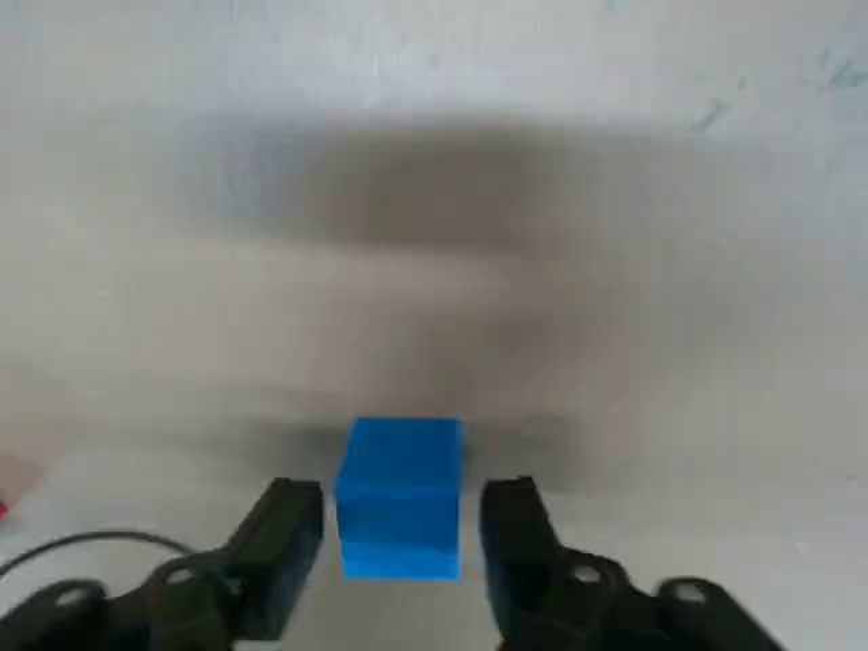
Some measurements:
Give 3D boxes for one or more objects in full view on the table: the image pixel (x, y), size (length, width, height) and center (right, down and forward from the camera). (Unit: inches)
1. blue cube: [398, 488]; [1.3, 1.3, 1.3]; [-0.4, 2.0, 6.4] in

